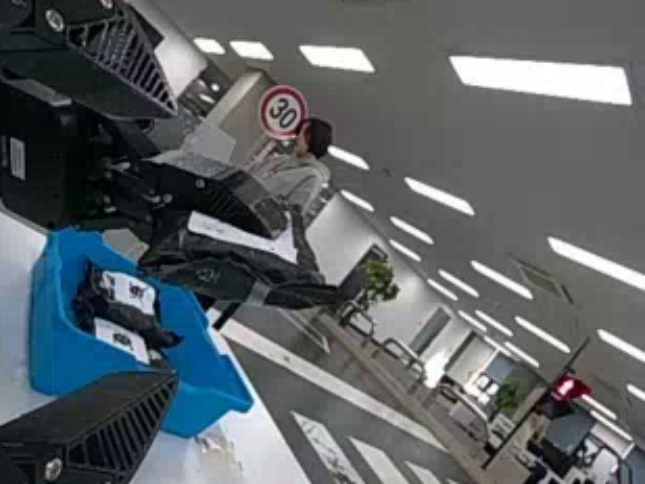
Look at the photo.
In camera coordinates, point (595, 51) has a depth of 2.27 m.
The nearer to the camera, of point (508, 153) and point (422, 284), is point (508, 153).
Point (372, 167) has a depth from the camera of 6.48 m.
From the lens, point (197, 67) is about 6.82 m away.
